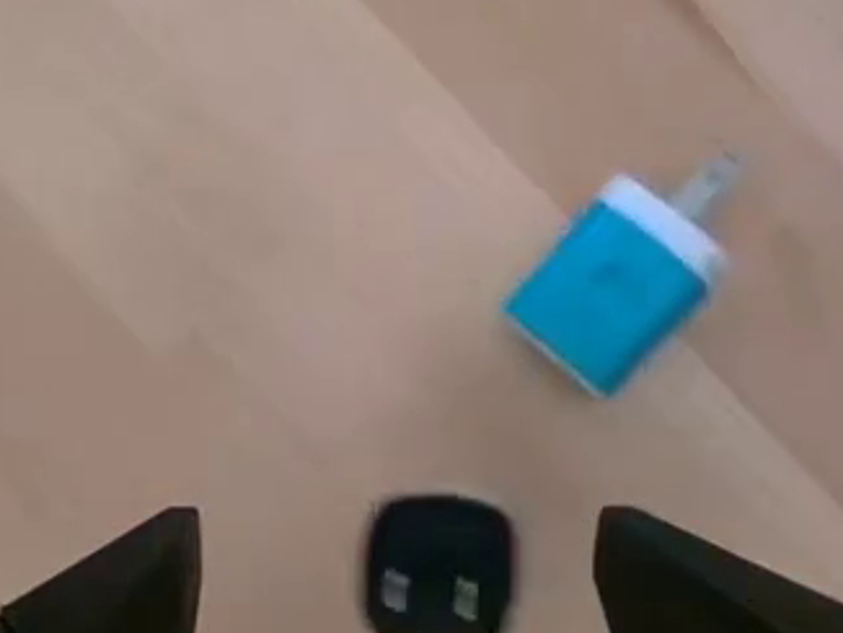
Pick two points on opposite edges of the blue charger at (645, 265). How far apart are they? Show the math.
True span ≈ 2.8 cm
Edges: (587, 207), (691, 311)
Apparent span = √((691 - 587)² + (311 - 207)²) = 147 px
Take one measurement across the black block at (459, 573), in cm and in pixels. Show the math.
True span ≈ 2.8 cm
Edges: (365, 573), (515, 573)
Apparent span = 515 - 365 = 150 px
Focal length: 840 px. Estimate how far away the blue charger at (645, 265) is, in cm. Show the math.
Distance from the camera = focal length × true span / apparent span = 840 × 2.8 / 147 = 16.0 cm
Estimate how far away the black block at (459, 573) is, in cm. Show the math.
Distance from the camera = focal length × true span / apparent span = 840 × 2.8 / 150 = 15.7 cm
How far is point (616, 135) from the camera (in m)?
0.185
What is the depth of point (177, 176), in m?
0.204
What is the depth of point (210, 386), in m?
0.201
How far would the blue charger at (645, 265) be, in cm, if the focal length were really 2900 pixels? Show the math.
Distance from the camera = focal length × true span / apparent span = 2900 × 2.8 / 147 = 55.2 cm
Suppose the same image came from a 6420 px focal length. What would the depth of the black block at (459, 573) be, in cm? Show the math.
Distance from the camera = focal length × true span / apparent span = 6420 × 2.8 / 150 = 119.8 cm
